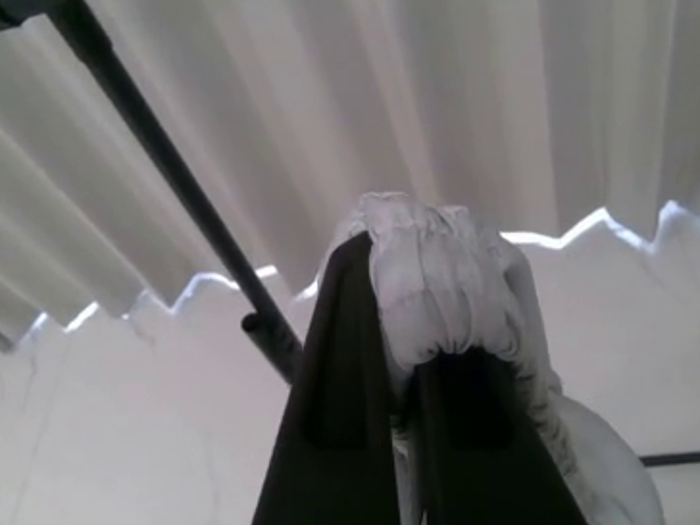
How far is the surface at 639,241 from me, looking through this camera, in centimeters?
It's 143.5 cm away.

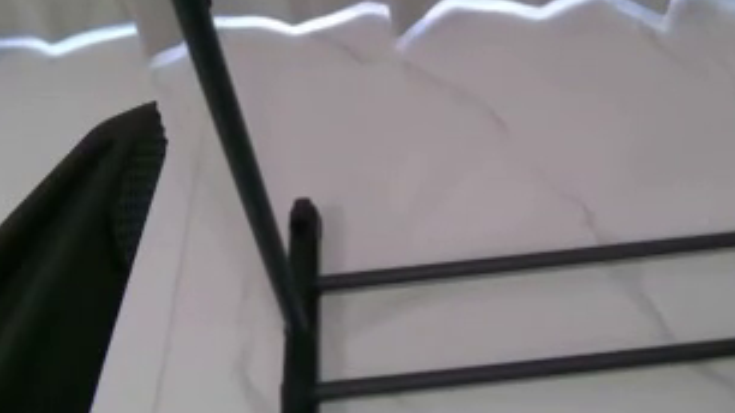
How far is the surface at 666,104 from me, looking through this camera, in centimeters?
It's 111.0 cm away.

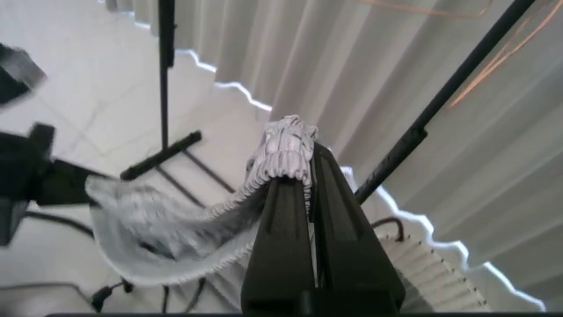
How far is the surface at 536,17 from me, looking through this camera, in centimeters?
It's 83.8 cm away.

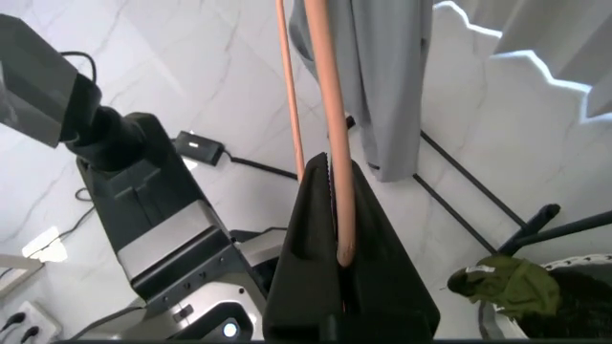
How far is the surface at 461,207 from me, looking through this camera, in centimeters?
It's 110.9 cm away.

